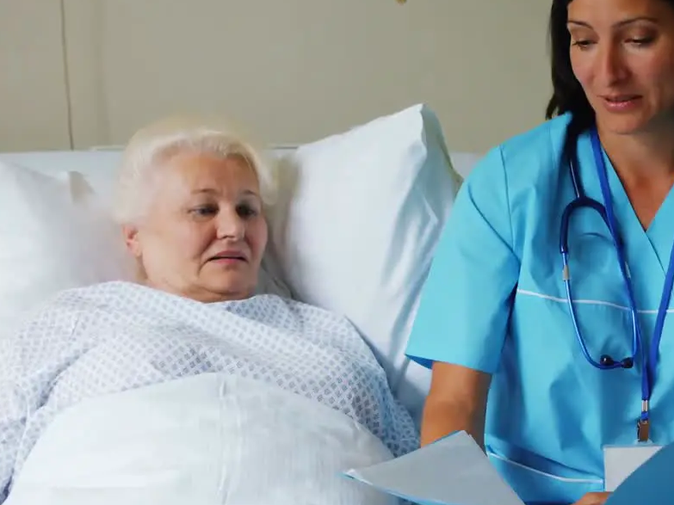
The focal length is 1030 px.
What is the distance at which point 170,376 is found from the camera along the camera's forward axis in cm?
145

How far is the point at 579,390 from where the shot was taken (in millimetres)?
1319

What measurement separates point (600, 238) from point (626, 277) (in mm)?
66

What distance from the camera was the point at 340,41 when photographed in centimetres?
230

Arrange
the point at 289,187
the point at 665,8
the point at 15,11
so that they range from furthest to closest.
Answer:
the point at 15,11 → the point at 289,187 → the point at 665,8

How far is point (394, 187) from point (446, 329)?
42cm

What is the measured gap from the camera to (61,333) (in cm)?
156

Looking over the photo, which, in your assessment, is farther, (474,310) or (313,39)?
(313,39)

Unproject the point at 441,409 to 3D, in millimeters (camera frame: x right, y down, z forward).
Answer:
(136, 205, 1345)

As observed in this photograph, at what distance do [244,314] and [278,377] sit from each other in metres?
0.18

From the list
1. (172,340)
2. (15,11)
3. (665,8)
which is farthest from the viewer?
(15,11)

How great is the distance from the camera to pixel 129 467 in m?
1.29

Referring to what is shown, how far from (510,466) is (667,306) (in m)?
0.30

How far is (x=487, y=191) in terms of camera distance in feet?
4.56

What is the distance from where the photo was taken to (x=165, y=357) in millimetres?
1462

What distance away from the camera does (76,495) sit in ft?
4.14

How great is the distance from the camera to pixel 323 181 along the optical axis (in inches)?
71.1

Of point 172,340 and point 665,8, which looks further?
point 172,340

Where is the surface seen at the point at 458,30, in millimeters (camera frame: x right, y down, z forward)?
(274, -501, 2317)

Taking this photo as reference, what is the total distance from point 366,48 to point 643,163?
1.07 m

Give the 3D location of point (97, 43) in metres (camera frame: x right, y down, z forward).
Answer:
(-0.52, -0.46, 2.24)

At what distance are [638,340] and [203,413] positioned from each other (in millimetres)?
564

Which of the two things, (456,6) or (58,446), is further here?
(456,6)
